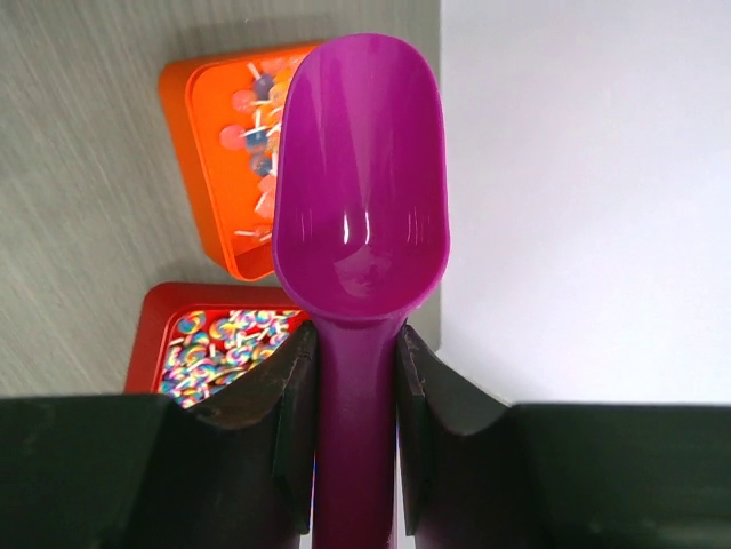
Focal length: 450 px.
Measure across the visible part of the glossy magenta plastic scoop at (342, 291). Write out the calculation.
Actual size ~ 4.1 cm
Opposite edges: (287, 291), (431, 291)
Size in the image = 431 - 287 = 144 px
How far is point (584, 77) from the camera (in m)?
0.46
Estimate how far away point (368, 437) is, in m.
0.12
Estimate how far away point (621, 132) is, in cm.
45.3
